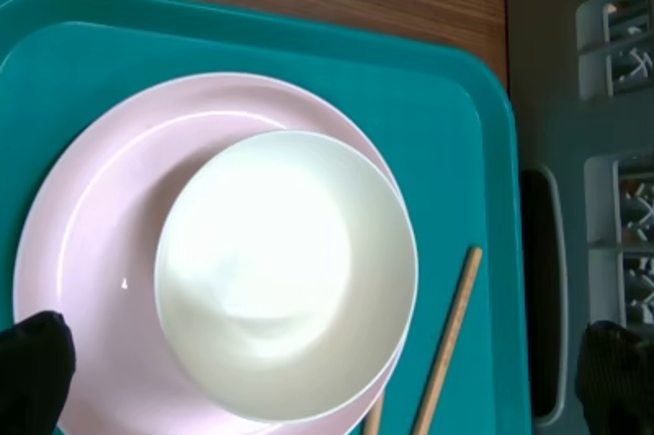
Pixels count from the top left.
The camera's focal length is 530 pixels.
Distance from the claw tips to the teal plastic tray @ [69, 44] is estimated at 8.2 inches.
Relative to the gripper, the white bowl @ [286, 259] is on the left.
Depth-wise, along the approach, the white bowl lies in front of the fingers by 5.8 inches.
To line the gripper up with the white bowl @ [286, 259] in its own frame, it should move 0.8 inches to the left and 3.7 inches down.
